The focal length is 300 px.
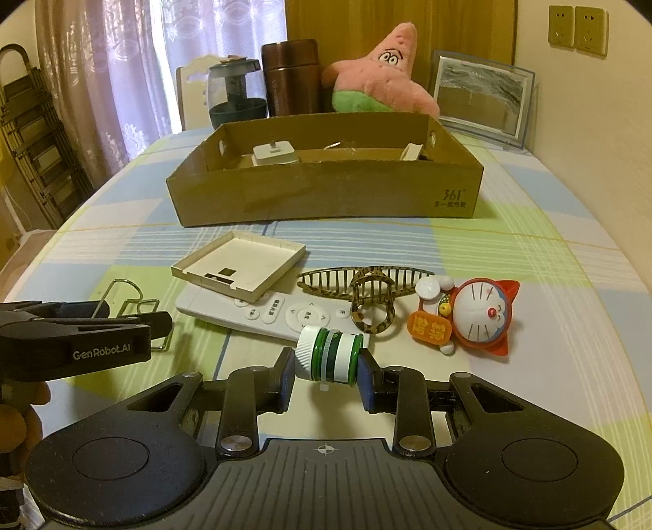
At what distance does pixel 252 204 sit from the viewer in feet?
0.996

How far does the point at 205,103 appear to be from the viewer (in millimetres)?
1110

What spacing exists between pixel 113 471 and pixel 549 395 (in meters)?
0.234

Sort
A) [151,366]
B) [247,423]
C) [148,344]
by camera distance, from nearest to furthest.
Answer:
1. [247,423]
2. [148,344]
3. [151,366]

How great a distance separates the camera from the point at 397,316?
0.221 meters

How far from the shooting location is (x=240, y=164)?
0.438 meters

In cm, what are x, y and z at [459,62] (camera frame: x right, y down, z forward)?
(27.1, -44.5, 45.4)

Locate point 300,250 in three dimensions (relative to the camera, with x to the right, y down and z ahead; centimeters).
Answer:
(-2.1, -2.8, 26.5)

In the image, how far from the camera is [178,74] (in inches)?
41.45

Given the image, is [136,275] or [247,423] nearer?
[247,423]

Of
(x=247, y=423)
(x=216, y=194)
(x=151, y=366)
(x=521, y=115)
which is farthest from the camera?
(x=521, y=115)

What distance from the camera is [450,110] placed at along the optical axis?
51.3 cm

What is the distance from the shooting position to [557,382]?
0.538 ft

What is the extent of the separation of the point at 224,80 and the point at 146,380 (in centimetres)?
55.1

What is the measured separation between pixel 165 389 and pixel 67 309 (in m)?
0.182

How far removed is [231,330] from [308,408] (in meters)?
0.086

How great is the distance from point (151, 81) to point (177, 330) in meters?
1.652

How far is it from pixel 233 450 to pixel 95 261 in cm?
35.6

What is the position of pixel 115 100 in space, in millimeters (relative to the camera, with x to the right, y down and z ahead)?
(-1205, -1044, 1215)

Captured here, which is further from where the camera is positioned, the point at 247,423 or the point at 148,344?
the point at 148,344

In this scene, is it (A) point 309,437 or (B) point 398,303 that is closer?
(A) point 309,437

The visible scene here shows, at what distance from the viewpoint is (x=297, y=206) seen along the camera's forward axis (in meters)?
0.305

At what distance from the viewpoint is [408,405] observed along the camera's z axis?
73mm
